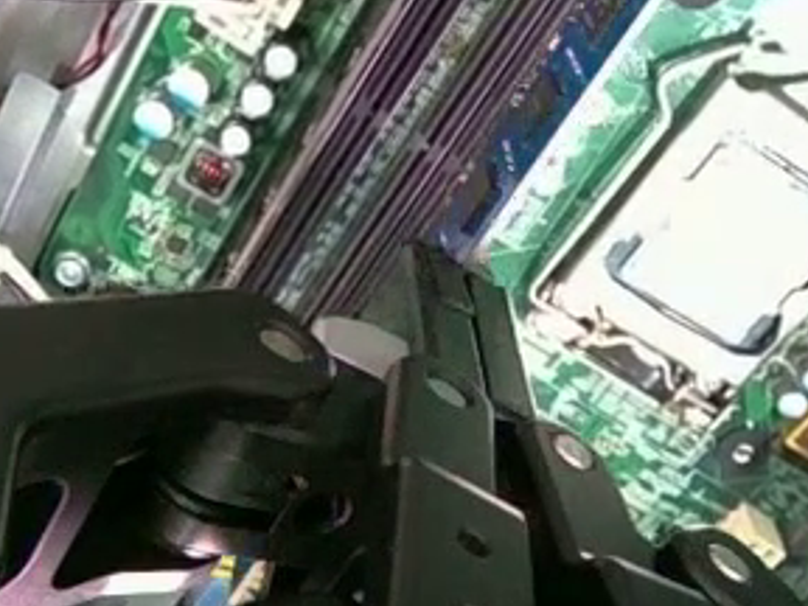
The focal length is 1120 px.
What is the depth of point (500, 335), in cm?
15.4
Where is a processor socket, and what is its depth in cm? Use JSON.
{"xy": [744, 209], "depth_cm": 21.6}
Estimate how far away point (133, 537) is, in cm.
11.2
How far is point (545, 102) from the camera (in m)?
0.21
